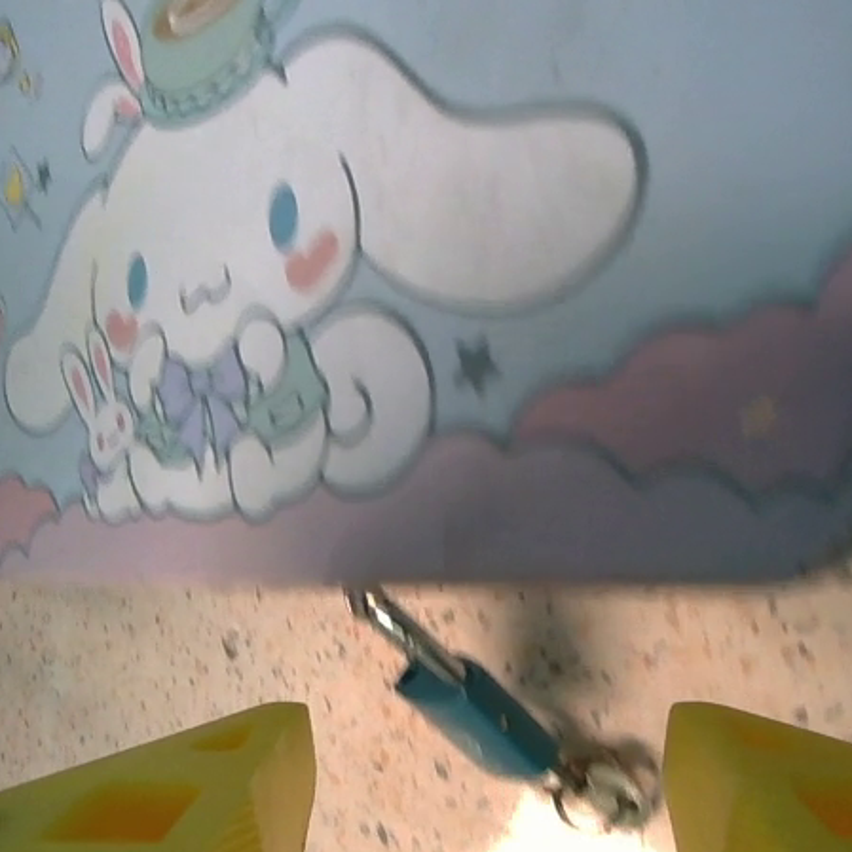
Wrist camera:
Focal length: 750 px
Q: Along the hand's own axes, what displacement gets it to the silvery key at (611, 778)? [centimetres] Format: JSON Use signs: + is right and down and forward.
A: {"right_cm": 2.4, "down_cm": 4.4, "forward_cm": 3.2}
